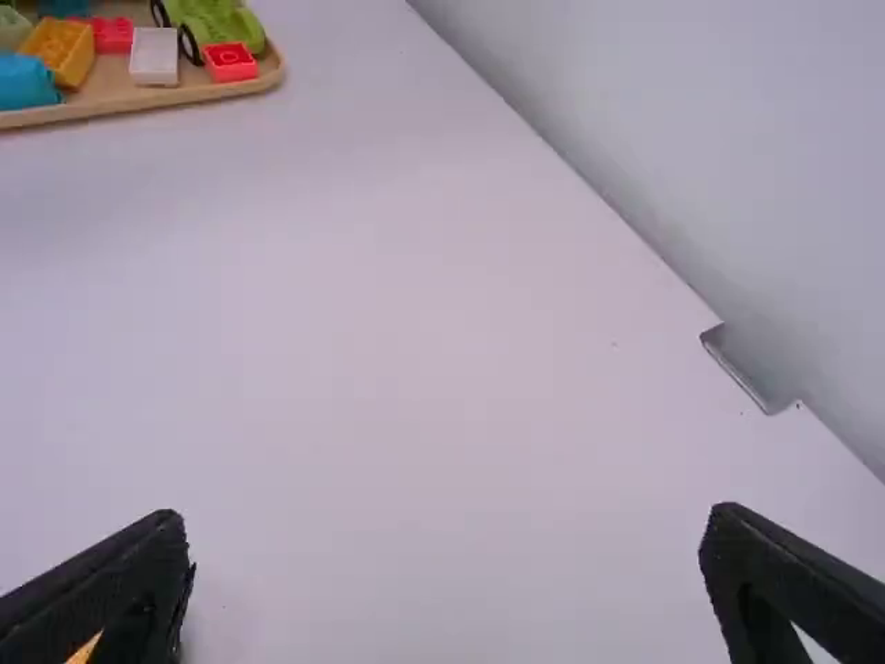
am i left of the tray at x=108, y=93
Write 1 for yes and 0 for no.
0
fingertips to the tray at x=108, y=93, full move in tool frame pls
left by 24.9 cm, up by 6.3 cm, forward by 36.1 cm
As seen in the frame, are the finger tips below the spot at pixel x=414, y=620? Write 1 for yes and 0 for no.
0
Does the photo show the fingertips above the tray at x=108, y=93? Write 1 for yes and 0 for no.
0
